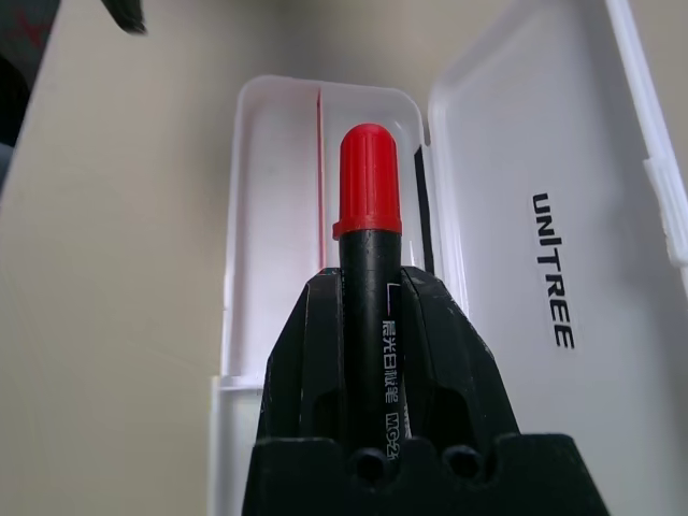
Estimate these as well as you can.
### How far off is the spot at (x=232, y=54) from whoever took this picture? I need it in centimeters.
Approximately 21.3 cm.

### How far into the scene is the spot at (x=522, y=88), counting from the camera? I need it in centimeters.
Approximately 16.0 cm.

### Please compare the spot at (x=225, y=330) and the spot at (x=665, y=441) and say which is nearer to the camera.
The spot at (x=665, y=441).

### How far into the scene is the spot at (x=255, y=360), counting from the camera? I need it in centimeters.
Approximately 16.6 cm.

### In the actual world, the spot at (x=596, y=94) is how far from the spot at (x=385, y=199)? I need it in centimeters.
Approximately 7.8 cm.

